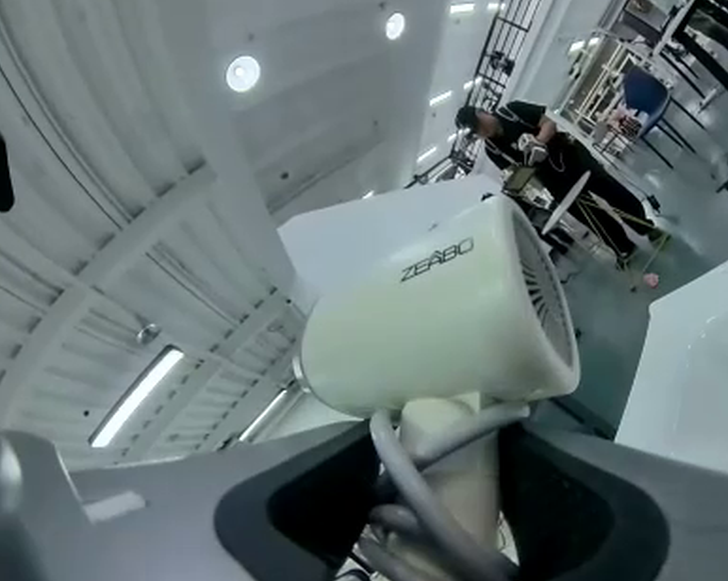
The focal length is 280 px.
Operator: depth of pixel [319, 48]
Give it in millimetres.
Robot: 4334 millimetres
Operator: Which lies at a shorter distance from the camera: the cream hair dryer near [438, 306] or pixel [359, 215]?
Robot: the cream hair dryer near [438, 306]
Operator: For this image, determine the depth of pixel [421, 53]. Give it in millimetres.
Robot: 4896 millimetres
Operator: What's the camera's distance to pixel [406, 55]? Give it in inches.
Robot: 200.2 inches
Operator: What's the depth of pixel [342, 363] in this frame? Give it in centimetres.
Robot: 10.1 centimetres
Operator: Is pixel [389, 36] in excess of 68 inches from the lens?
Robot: yes
